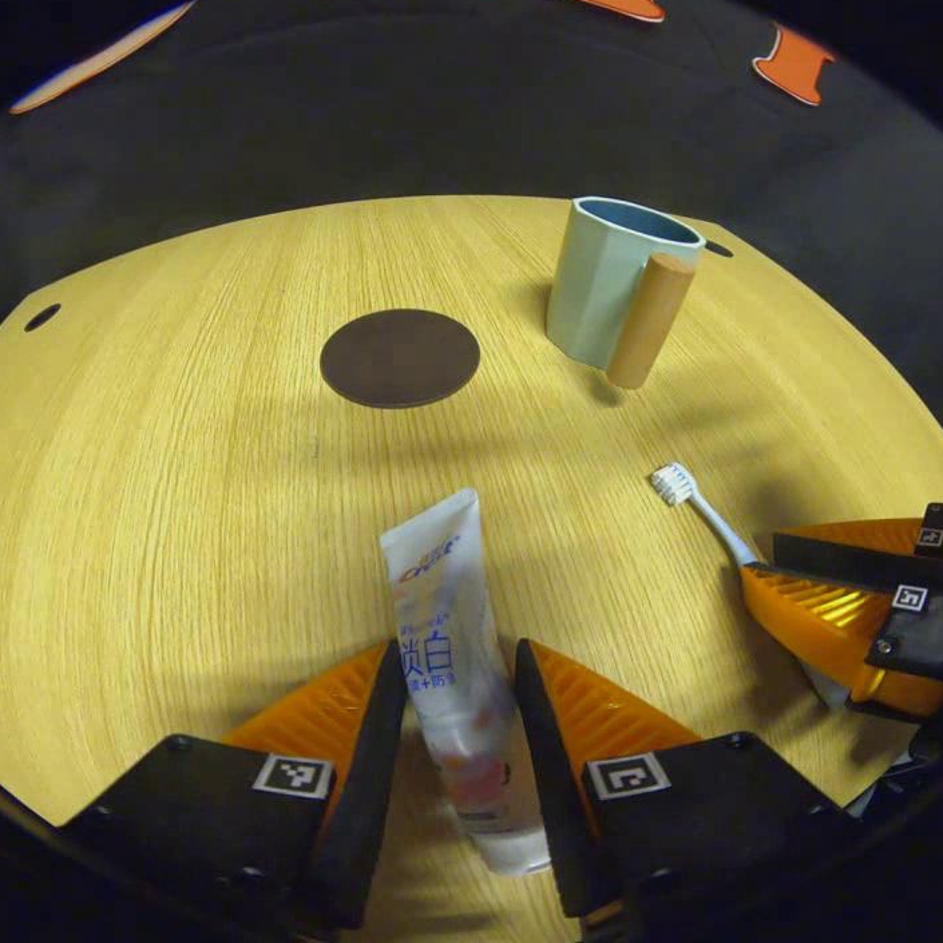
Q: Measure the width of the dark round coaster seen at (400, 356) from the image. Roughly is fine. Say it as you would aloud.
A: Eight centimetres
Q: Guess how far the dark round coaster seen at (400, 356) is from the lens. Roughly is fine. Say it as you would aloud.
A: Twenty-one centimetres
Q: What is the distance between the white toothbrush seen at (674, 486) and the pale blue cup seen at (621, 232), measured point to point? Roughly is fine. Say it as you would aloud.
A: Thirteen centimetres
